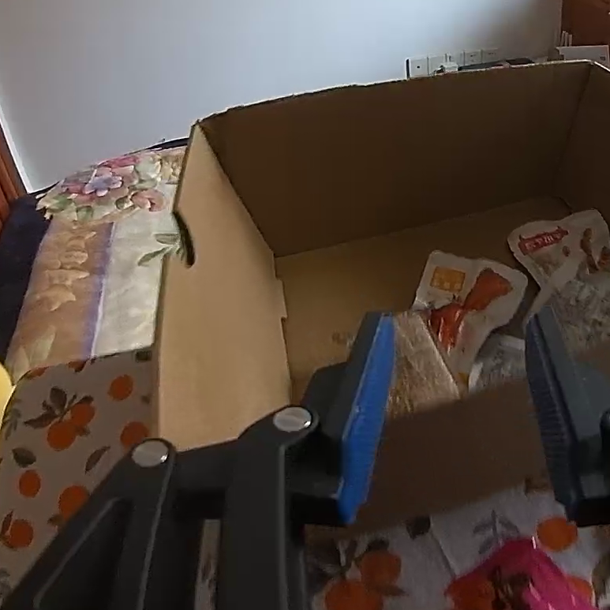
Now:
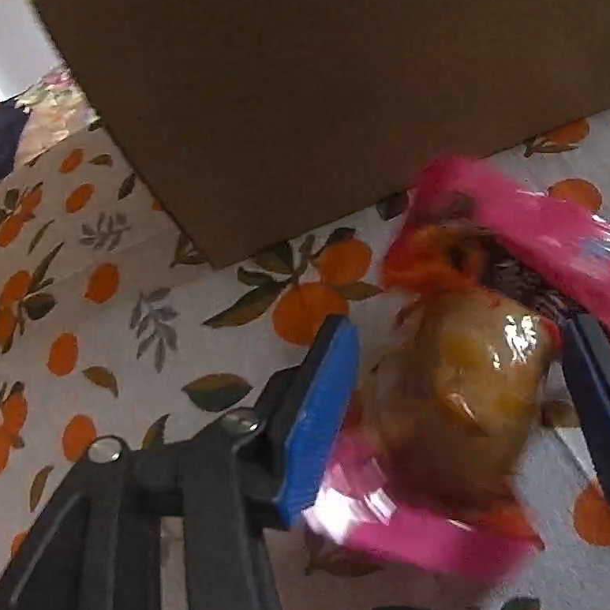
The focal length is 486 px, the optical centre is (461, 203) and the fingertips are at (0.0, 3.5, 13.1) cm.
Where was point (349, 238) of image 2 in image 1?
[383, 550]
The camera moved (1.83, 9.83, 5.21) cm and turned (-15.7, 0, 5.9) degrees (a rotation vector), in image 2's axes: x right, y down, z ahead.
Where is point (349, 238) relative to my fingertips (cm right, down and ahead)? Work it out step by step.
Same point in image 1: (383, 550)
Lens distortion: too large to triangulate
Depth ~ 17.2 cm
Right of the camera = (x - centre x) * depth / focal length = (349 - 461) * 17.2 / 486 = -4.0 cm
Down from the camera = (y - centre y) * depth / focal length = (238 - 203) * 17.2 / 486 = 1.2 cm
Offset = (right, down, depth) - fingertips = (-4.0, 1.2, 17.2) - (0.0, 3.5, 13.1) = (-4.0, -2.3, 4.1) cm
If I closed now, would that point be between the fingertips? no
